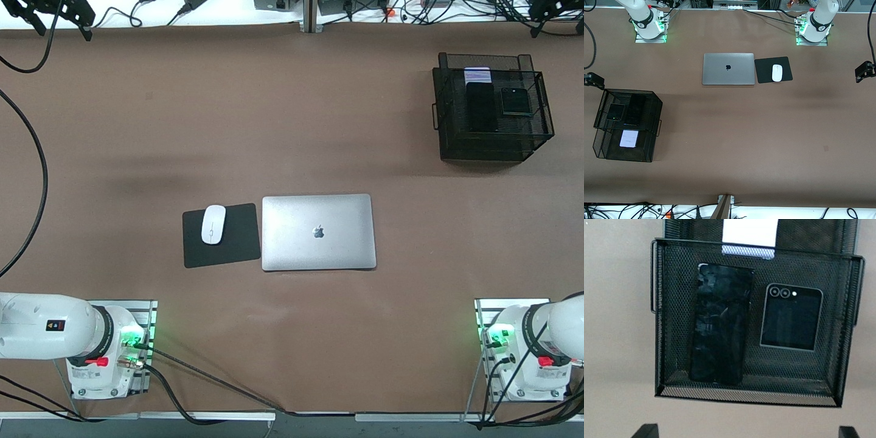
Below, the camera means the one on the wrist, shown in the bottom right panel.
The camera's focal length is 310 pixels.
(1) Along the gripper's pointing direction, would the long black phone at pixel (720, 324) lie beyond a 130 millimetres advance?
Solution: Yes
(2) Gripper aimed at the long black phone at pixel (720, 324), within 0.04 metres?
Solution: No
